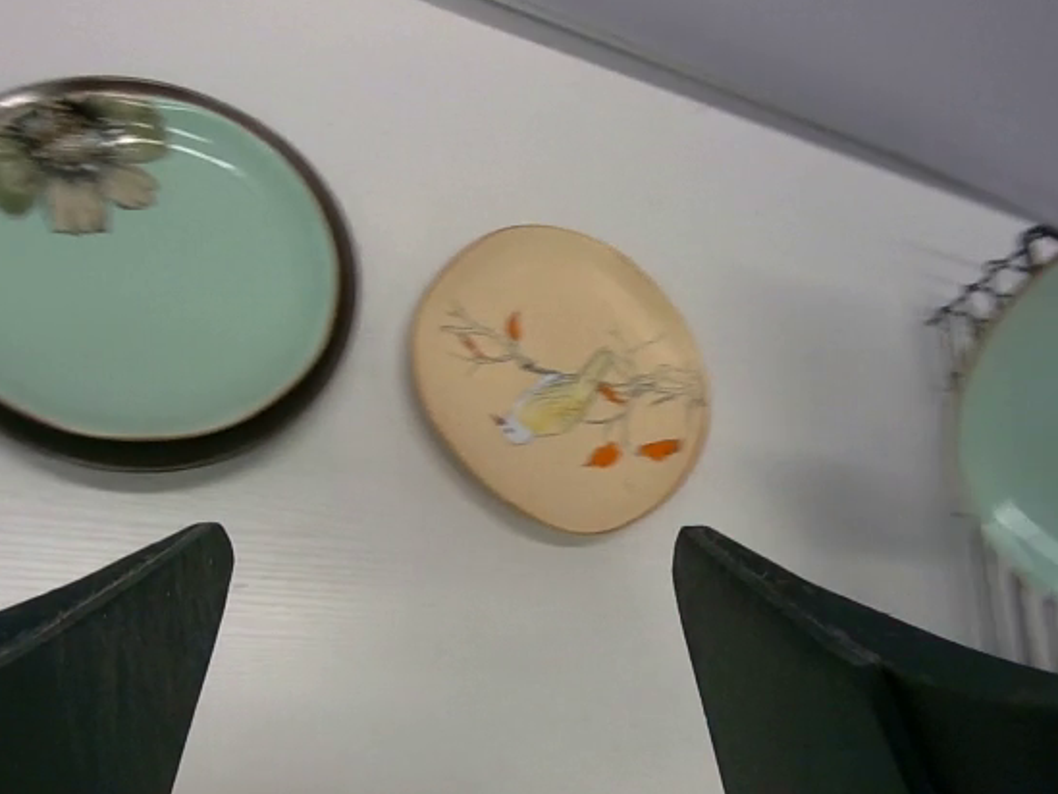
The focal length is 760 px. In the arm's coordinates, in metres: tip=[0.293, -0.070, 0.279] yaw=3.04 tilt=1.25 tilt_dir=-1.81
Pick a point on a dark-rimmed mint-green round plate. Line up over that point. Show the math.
Dark-rimmed mint-green round plate: at (122, 263)
Where the gripper would land: (280, 650)
Offset right in the image: about -0.101 m
Offset up in the image: about 0.191 m
Image right, in the arm's axes = (cos(yaw), sin(yaw)) = (cos(3.04), sin(3.04)) = (-0.995, 0.101)
Image up, in the arm's axes = (-sin(yaw), cos(yaw)) = (-0.101, -0.995)
Move = offset right * image right + offset up * image up = -0.101 * (-0.995, 0.101) + 0.191 * (-0.101, -0.995) = (0.081, -0.200) m
Target = tip + move = (0.293, -0.070) + (0.081, -0.200) = (0.374, -0.270) m
Distance to move = sqrt(0.081^2 + (-0.200)^2) = 0.216 m
Already lined up (within 0.02 m)? 0.216 >= 0.02, so no
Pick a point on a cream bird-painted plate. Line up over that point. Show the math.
Cream bird-painted plate: at (557, 369)
Where the gripper would land: (280, 650)
Offset right in the image: about 0.156 m
Offset up in the image: about 0.178 m
Image right, in the arm's axes = (cos(yaw), sin(yaw)) = (cos(3.04), sin(3.04)) = (-0.995, 0.101)
Image up, in the arm's axes = (-sin(yaw), cos(yaw)) = (-0.101, -0.995)
Move = offset right * image right + offset up * image up = 0.156 * (-0.995, 0.101) + 0.178 * (-0.101, -0.995) = (-0.173, -0.161) m
Target = tip + move = (0.293, -0.070) + (-0.173, -0.161) = (0.120, -0.231) m
Distance to move = sqrt((-0.173)^2 + (-0.161)^2) = 0.236 m
Already lined up (within 0.02 m)? 0.236 >= 0.02, so no
